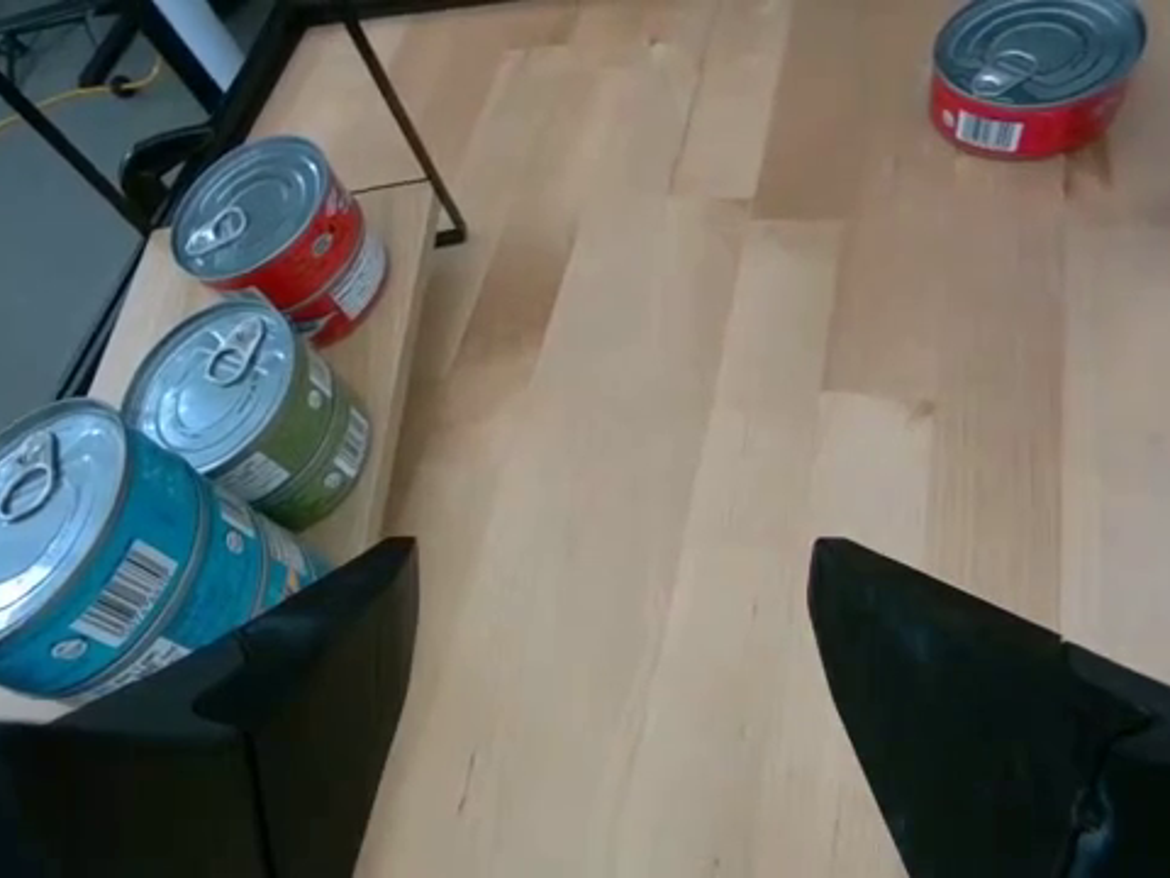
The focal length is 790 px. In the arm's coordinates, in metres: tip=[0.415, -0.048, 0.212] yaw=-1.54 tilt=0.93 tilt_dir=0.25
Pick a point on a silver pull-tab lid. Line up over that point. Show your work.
Silver pull-tab lid: at (223, 230)
Spot straight below the gripper: (729, 796)
Error right in the picture: about -0.193 m
Error up in the picture: about 0.238 m
Picture right, in the arm's axes = (cos(yaw), sin(yaw)) = (cos(-1.54), sin(-1.54)) = (0.031, -1.000)
Picture up, in the arm's axes = (-sin(yaw), cos(yaw)) = (1.000, 0.031)
Move = error right * picture right + error up * picture up = -0.193 * (0.031, -1.000) + 0.238 * (1.000, 0.031) = (0.232, 0.200) m
New position = tip + move = (0.415, -0.048) + (0.232, 0.200) = (0.647, 0.152) m
Distance to move = sqrt(0.232^2 + 0.200^2) = 0.306 m
Lined up before moving (within 0.02 m)? 0.306 >= 0.02, so no
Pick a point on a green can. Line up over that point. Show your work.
Green can: at (240, 398)
Spot straight below the gripper: (729, 796)
Error right in the picture: about -0.164 m
Error up in the picture: about 0.139 m
Picture right, in the arm's axes = (cos(yaw), sin(yaw)) = (cos(-1.54), sin(-1.54)) = (0.031, -1.000)
Picture up, in the arm's axes = (-sin(yaw), cos(yaw)) = (1.000, 0.031)
Move = error right * picture right + error up * picture up = -0.164 * (0.031, -1.000) + 0.139 * (1.000, 0.031) = (0.134, 0.168) m
New position = tip + move = (0.415, -0.048) + (0.134, 0.168) = (0.549, 0.120) m
Distance to move = sqrt(0.134^2 + 0.168^2) = 0.215 m
Lined up before moving (within 0.02 m)? 0.215 >= 0.02, so no
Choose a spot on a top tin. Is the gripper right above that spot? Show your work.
Top tin: at (1029, 52)
Spot straight below the gripper: (729, 796)
Error right in the picture: about 0.184 m
Error up in the picture: about 0.310 m
Picture right, in the arm's axes = (cos(yaw), sin(yaw)) = (cos(-1.54), sin(-1.54)) = (0.031, -1.000)
Picture up, in the arm's axes = (-sin(yaw), cos(yaw)) = (1.000, 0.031)
Move = error right * picture right + error up * picture up = 0.184 * (0.031, -1.000) + 0.310 * (1.000, 0.031) = (0.316, -0.174) m
New position = tip + move = (0.415, -0.048) + (0.316, -0.174) = (0.731, -0.222) m
Distance to move = sqrt(0.316^2 + (-0.174)^2) = 0.361 m
Lined up (within 0.02 m)? 0.361 >= 0.02, so no
